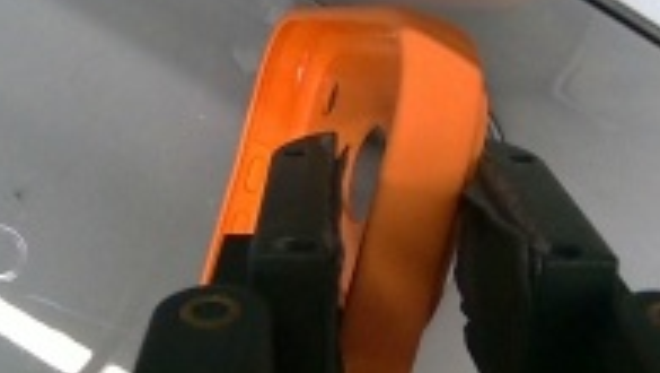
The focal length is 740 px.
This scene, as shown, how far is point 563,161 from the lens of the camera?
0.171m

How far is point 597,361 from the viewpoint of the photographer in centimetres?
7.2

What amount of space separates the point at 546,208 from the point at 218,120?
0.097 metres

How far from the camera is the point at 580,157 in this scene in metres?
0.171

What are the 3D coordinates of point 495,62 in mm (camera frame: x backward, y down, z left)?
(-166, -28, -38)

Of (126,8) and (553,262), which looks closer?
(553,262)

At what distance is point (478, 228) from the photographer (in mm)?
84

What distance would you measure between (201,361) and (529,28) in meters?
0.127

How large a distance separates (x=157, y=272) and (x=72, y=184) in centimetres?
2.7

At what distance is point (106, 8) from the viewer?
15.7 centimetres

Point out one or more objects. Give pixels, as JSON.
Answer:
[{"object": "flat orange plastic case", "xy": [380, 96]}]

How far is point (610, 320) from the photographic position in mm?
69

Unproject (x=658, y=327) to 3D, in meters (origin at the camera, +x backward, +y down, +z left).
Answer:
(-0.066, 0.012, -0.029)

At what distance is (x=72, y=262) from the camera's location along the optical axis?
0.164 meters

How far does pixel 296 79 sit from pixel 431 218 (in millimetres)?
79

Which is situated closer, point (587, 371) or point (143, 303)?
point (587, 371)

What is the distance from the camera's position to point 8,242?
0.162 meters

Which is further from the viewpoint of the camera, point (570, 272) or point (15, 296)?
point (15, 296)
